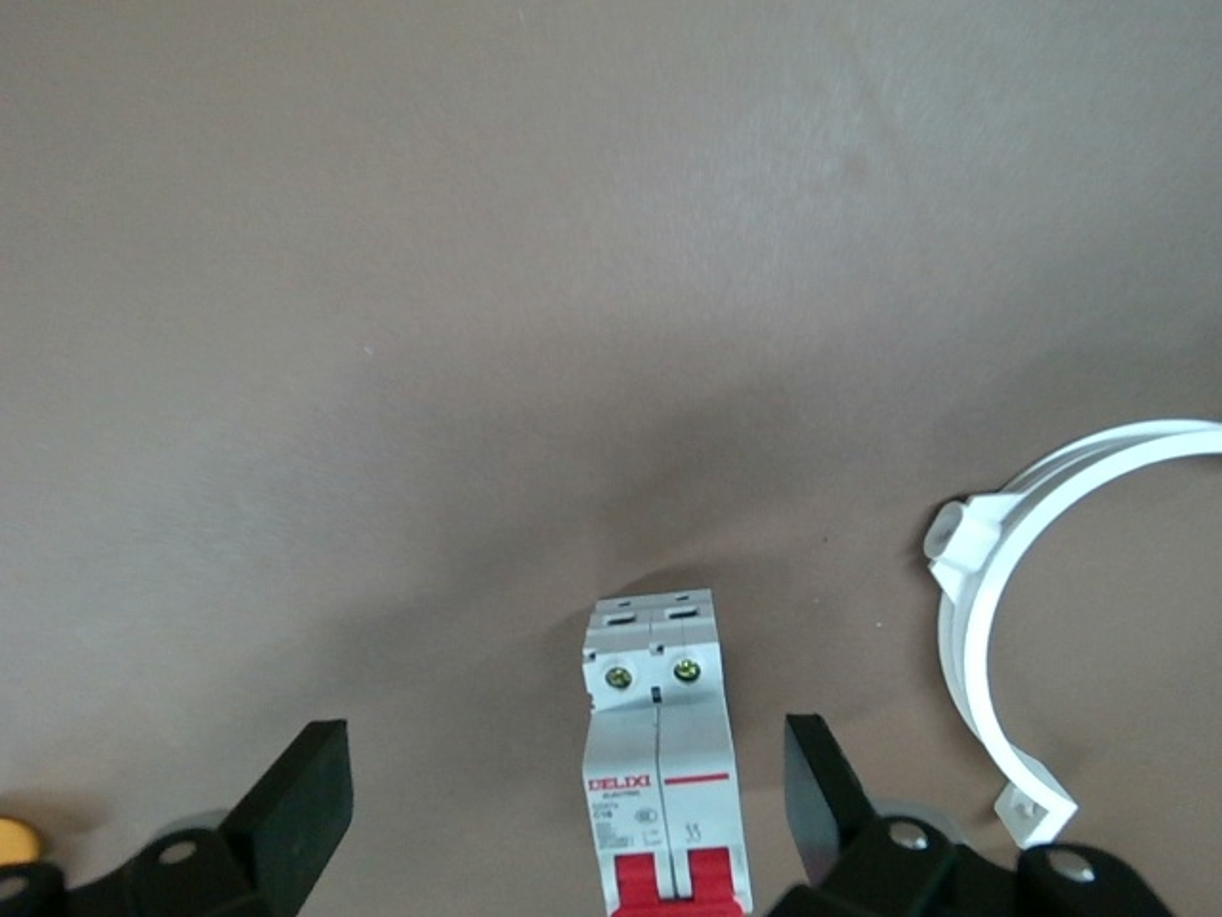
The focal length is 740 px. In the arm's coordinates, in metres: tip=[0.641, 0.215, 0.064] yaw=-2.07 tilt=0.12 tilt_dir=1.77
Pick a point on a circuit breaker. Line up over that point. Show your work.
Circuit breaker: at (657, 755)
Where the gripper would land: (585, 660)
Offset right in the picture ~ 0.020 m
Offset up in the picture ~ -0.012 m
Picture right, in the arm's axes = (cos(yaw), sin(yaw)) = (cos(-2.07), sin(-2.07)) = (-0.479, -0.878)
Picture up, in the arm's axes = (-sin(yaw), cos(yaw)) = (0.878, -0.479)
Move = offset right * picture right + offset up * picture up = 0.020 * (-0.479, -0.878) + (-0.012) * (0.878, -0.479) = (-0.020, -0.012) m
Target = tip + move = (0.641, 0.215) + (-0.020, -0.012) = (0.621, 0.203) m
Length of the move = sqrt((-0.020)**2 + (-0.012)**2) = 0.023 m
Lined up to begin with (within 0.02 m)? 0.023 >= 0.02, so no
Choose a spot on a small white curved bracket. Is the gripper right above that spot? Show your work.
Small white curved bracket: at (969, 625)
Where the gripper would land: (585, 660)
Offset right in the picture ~ 0.105 m
Offset up in the picture ~ 0.005 m
Picture right, in the arm's axes = (cos(yaw), sin(yaw)) = (cos(-2.07), sin(-2.07)) = (-0.479, -0.878)
Picture up, in the arm's axes = (-sin(yaw), cos(yaw)) = (0.878, -0.479)
Move = offset right * picture right + offset up * picture up = 0.105 * (-0.479, -0.878) + 0.005 * (0.878, -0.479) = (-0.046, -0.095) m
Target = tip + move = (0.641, 0.215) + (-0.046, -0.095) = (0.595, 0.120) m
Length of the move = sqrt((-0.046)**2 + (-0.095)**2) = 0.106 m
Lined up (within 0.02 m)? 0.106 >= 0.02, so no
